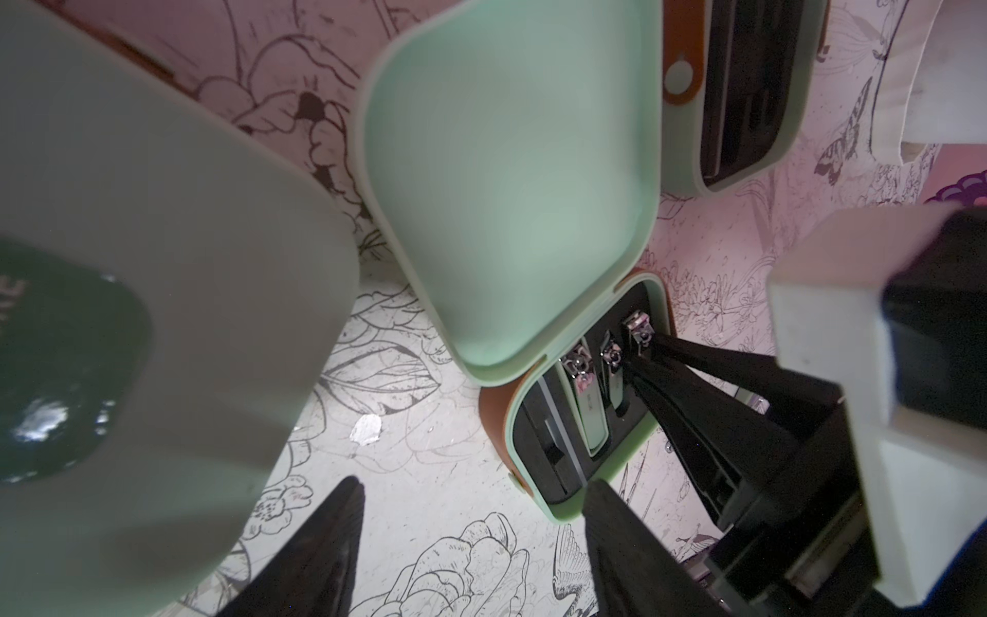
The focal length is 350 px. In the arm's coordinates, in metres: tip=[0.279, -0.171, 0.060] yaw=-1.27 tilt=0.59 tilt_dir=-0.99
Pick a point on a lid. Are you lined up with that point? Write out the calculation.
Lid: pixel (505, 135)
Spot straight below the gripper: (410, 408)
Gap right in the image ≈ 0.032 m
Gap up in the image ≈ 0.091 m
Image right, in the arm's axes = (cos(yaw), sin(yaw)) = (cos(-1.27), sin(-1.27)) = (0.296, -0.955)
Image up, in the arm's axes = (-sin(yaw), cos(yaw)) = (0.955, 0.296)
Move = gap right × image right + gap up × image up = 0.032 × (0.296, -0.955) + 0.091 × (0.955, 0.296) = (0.096, -0.004) m
Target = tip + move = (0.279, -0.171) + (0.096, -0.004) = (0.375, -0.175) m
Length of the move = √(0.096² + (-0.004)²) = 0.096 m
Lined up (within 0.02 m)? 0.096 ≥ 0.02, so no
